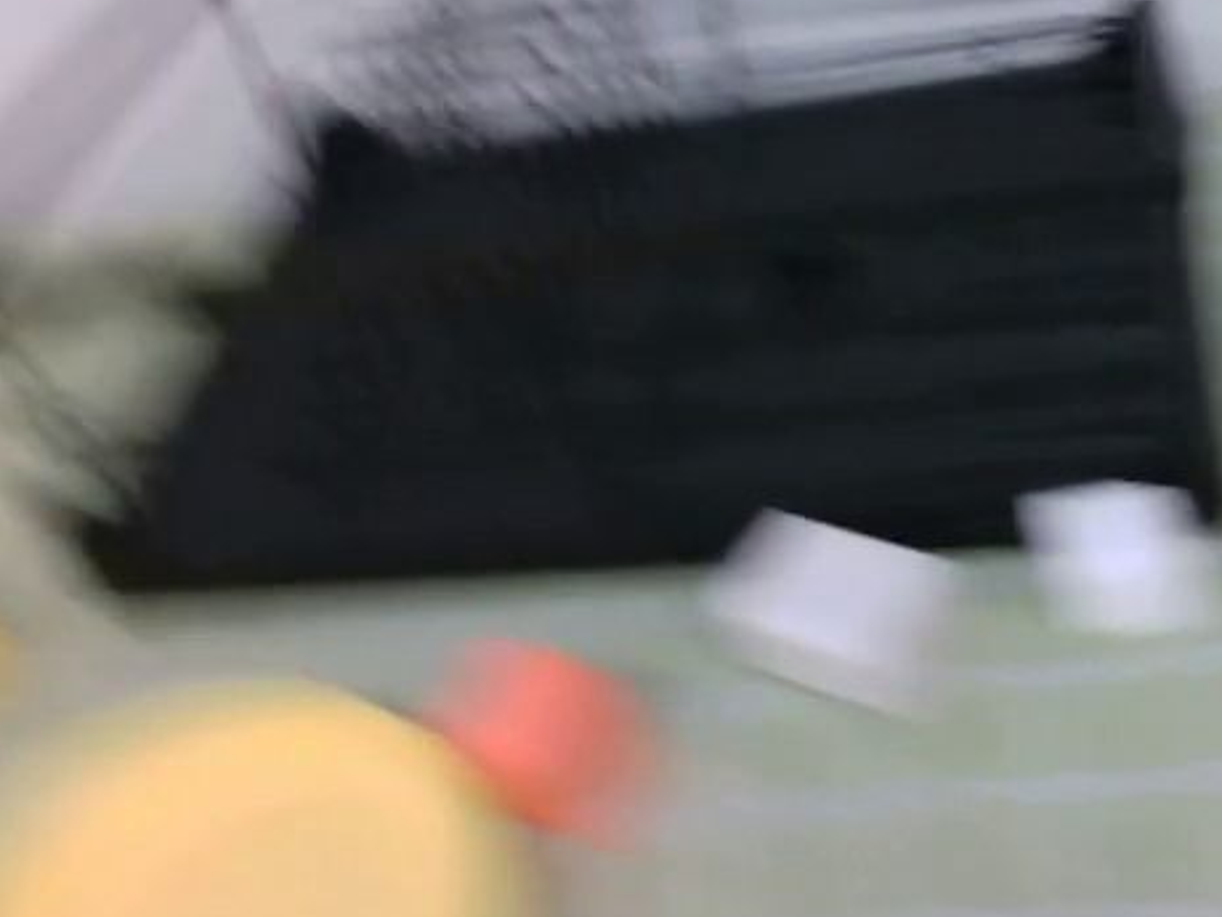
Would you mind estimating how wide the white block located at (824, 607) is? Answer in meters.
Roughly 0.050 m.

